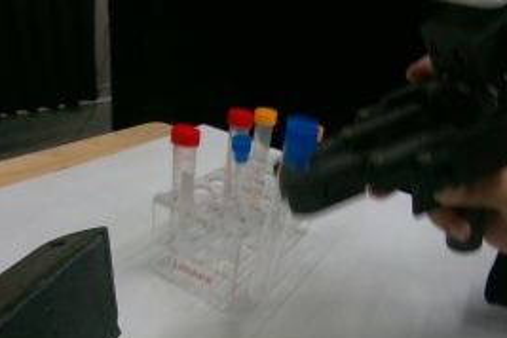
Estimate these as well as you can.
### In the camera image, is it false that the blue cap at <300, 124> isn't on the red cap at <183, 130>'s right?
yes

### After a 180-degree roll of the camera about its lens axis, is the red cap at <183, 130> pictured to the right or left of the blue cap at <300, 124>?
right

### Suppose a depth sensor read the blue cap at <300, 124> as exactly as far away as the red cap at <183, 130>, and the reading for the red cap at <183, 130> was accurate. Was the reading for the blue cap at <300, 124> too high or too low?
too high

